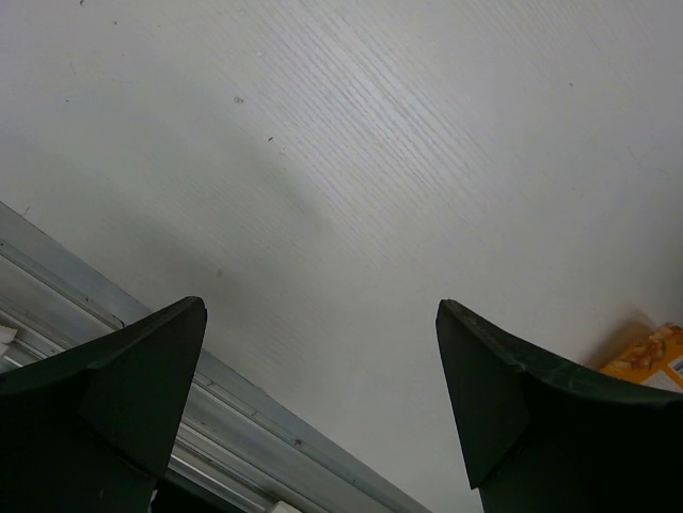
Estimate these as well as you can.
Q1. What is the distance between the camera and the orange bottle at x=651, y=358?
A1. That's 302 millimetres.

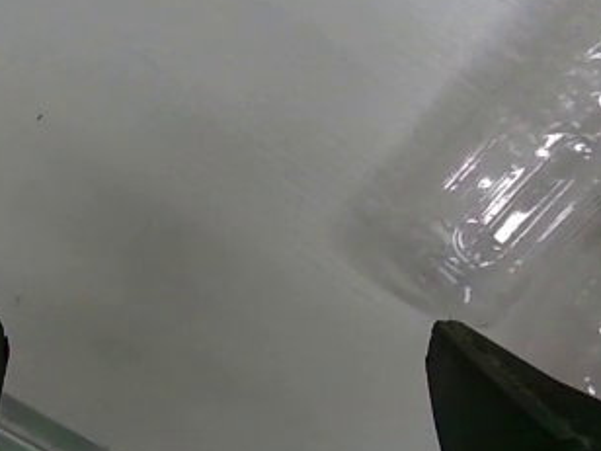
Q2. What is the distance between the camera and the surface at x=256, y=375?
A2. That's 359 millimetres.

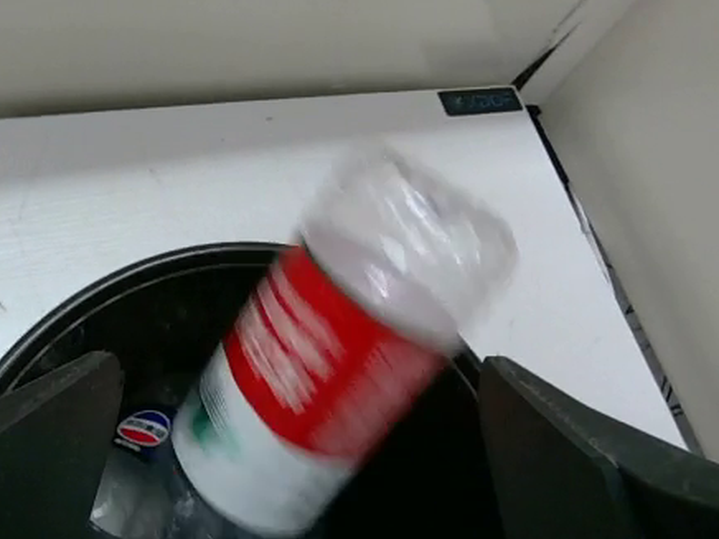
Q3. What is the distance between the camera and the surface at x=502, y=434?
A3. That's 130 millimetres.

